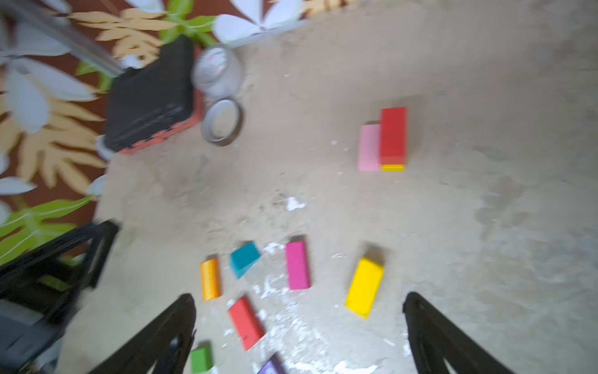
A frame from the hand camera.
Prompt: What's the approach distance from the fingertips to the tower near (392, 139)? Reply in plain English.
Response: The forward distance from the fingertips along the approach axis to the tower near (392, 139) is 19.2 cm.

Prompt: how much sideways and how much vertical for the gripper to target the tower near (392, 139)
Reply in plain English.
Response: To face the tower near (392, 139) head-on, the hand should translate 11.9 cm right and 1.9 cm up.

Prompt: Tell me the gap between the fingertips and the pink brick near (368, 147). Reply in plain English.
Response: Straight-line range from the fingertips to the pink brick near (368, 147): 24.9 cm.

